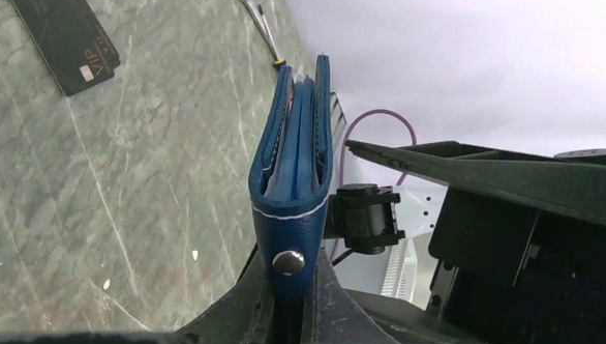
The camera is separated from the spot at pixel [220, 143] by 0.508 m.
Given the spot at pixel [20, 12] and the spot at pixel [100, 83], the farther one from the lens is the spot at pixel [100, 83].
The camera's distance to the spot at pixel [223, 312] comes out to 0.088 m.
